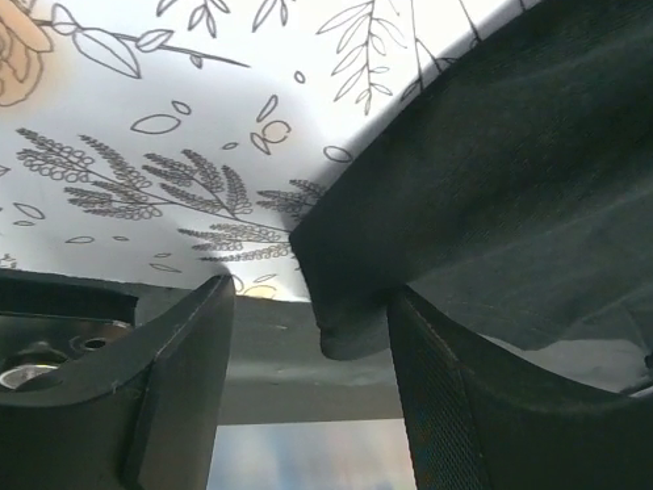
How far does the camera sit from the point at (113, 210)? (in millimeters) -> 113 mm.
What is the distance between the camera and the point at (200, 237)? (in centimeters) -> 12.9 cm.
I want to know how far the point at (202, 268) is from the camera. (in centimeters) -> 14.1 cm.
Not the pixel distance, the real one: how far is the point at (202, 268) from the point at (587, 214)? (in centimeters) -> 10.0 cm.
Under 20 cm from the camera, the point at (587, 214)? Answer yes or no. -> Yes.
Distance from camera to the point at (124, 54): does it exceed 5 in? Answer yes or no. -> No.
